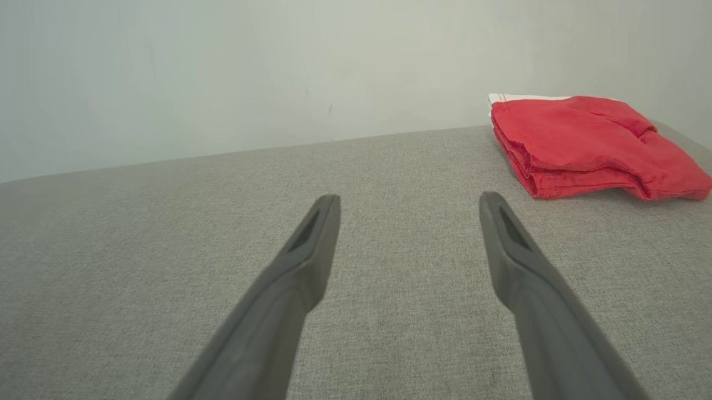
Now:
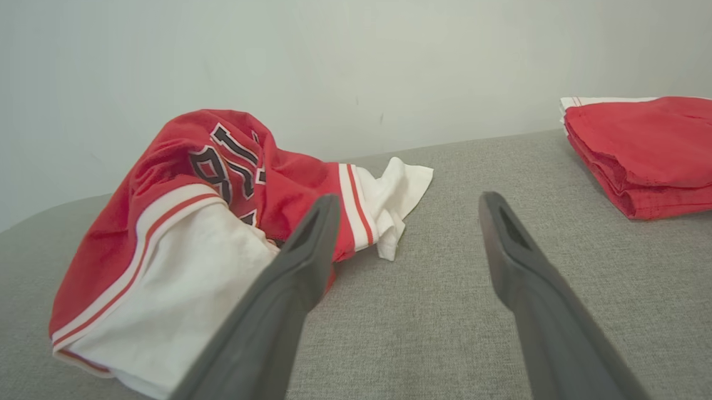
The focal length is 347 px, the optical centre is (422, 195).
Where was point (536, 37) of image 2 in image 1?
[477, 39]
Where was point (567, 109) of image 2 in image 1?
[493, 104]
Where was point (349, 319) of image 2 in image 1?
hidden
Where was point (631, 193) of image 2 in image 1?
[535, 176]
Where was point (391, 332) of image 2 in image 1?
hidden
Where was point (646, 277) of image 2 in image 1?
[538, 244]
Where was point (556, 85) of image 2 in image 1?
[495, 85]
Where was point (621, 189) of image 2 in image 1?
[528, 172]
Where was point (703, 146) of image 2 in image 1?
[598, 137]
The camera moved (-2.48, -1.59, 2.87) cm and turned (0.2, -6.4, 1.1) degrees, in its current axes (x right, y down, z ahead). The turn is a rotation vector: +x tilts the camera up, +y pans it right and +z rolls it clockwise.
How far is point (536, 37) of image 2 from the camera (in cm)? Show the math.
Same point in image 1: (477, 39)
Lens distortion: small
With the camera's turn undone = (477, 39) rotated by (-0.2, 6.4, -1.1) degrees = (514, 35)
Disparity in x = 514 - 536 = -22 px
Pixels from centre = 514 - 422 = 92 px
Depth = (focal length × move right - pixels from centre × move ahead) / disparity = (347 × (-2.48) - 92 × 2.87) / (-22) = (-860.56 - 264.04) / (-22) = -1124.6 / (-22) = 51.1 cm
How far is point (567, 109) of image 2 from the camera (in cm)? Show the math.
Same point in image 1: (493, 104)
Lens distortion: small
With the camera's turn undone = (493, 104) rotated by (-0.2, 6.4, -1.1) degrees = (533, 101)
Disparity in x = 533 - 567 = -34 px
Pixels from centre = 533 - 422 = 111 px
Depth = (focal length × move right - pixels from centre × move ahead) / disparity = (347 × (-2.48) - 111 × 2.87) / (-34) = (-860.56 - 318.57) / (-34) = -1179.13 / (-34) = 34.7 cm
